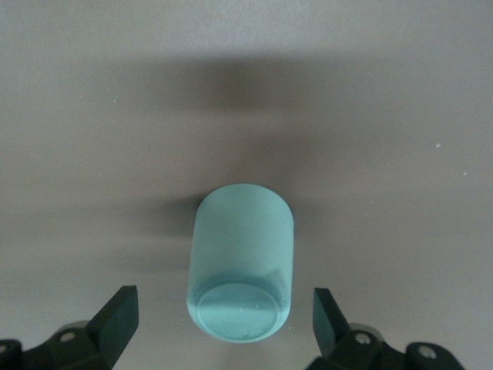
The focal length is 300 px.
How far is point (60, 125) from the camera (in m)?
0.199
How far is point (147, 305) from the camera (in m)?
0.273
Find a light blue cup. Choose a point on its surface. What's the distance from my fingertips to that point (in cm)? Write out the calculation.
Where the fingertips would meet: pixel (228, 294), depth ≈ 16.4 cm
Light blue cup: pixel (239, 300), depth ≈ 15.4 cm
Forward = object depth - fingertip depth = 15.4 - 16.4 = -1.0 cm
Right of the fingertips ≈ 0.6 cm
Down from the fingertips ≈ -0.1 cm
Total distance = √(forward² + right² + down²) = √((-1.0)² + 0.6² + (-0.1)²) = 1.2 cm
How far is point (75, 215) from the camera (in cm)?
23.1
